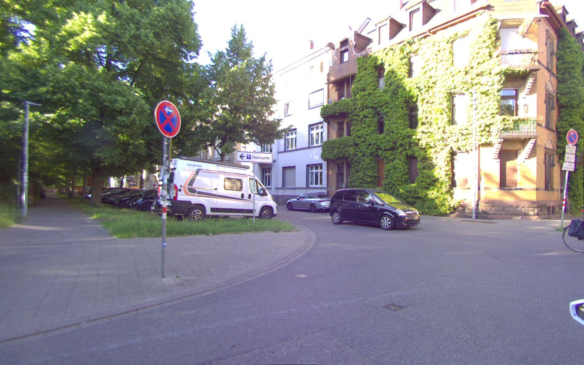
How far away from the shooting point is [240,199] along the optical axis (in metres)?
13.4

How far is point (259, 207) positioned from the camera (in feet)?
46.5

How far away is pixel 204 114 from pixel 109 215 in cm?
657

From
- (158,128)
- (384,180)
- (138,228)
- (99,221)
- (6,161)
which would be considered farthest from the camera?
(6,161)

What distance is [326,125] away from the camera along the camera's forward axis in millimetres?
26304

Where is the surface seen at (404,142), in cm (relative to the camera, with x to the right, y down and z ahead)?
(741, -271, 2017)

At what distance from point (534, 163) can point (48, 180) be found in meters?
57.9

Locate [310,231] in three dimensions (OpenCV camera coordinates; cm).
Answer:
(59, 163, 1095)

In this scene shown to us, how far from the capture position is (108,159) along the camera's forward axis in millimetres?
15588

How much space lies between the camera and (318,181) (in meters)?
27.9

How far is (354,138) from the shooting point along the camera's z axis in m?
23.2

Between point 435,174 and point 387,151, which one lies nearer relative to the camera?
point 435,174

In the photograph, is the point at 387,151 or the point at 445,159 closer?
the point at 445,159

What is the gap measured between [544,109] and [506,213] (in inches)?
274

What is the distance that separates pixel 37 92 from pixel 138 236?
959 centimetres

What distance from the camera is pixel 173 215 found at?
37.3 ft

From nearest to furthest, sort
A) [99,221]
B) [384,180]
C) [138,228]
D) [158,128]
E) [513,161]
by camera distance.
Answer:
1. [158,128]
2. [138,228]
3. [99,221]
4. [513,161]
5. [384,180]

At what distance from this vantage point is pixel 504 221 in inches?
570

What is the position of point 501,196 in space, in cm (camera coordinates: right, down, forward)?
(1160, 61, 1675)

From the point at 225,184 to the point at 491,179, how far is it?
1459cm

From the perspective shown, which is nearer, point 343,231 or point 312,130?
point 343,231

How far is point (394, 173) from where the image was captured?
20516 millimetres

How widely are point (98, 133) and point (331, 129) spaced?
17.1 m
